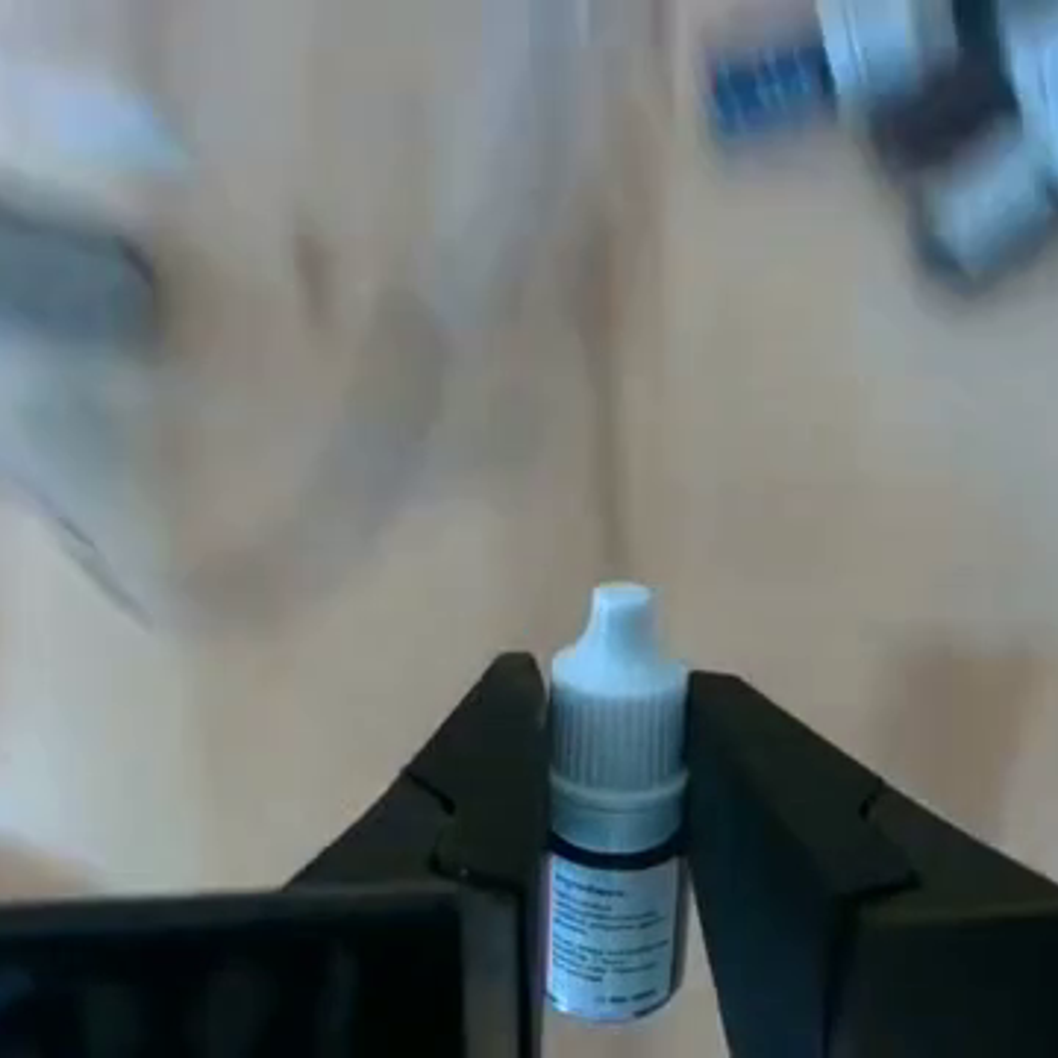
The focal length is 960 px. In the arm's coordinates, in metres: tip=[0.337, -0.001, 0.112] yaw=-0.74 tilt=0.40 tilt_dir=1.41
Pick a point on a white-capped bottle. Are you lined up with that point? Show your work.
White-capped bottle: pixel (618, 689)
Where the gripper would land: (692, 617)
Offset right in the image ≈ 0.003 m
Offset up in the image ≈ 0.006 m, after correcting for the viewing angle (in raw pixels, the point is below the landing spot)
Image right, in the arm's axes = (cos(yaw), sin(yaw)) = (cos(-0.74), sin(-0.74)) = (0.738, -0.674)
Image up, in the arm's axes = (-sin(yaw), cos(yaw)) = (0.674, 0.738)
Move = offset right · image right + offset up · image up = 0.003 · (0.738, -0.674) + 0.006 · (0.674, 0.738) = (0.006, 0.002) m
New position = tip + move = (0.337, -0.001) + (0.006, 0.002) = (0.343, 0.001) m
Length of the move = √(0.006² + 0.002²) = 0.006 m
Lined up (within 0.02 m)? 0.006 < 0.02, so yes
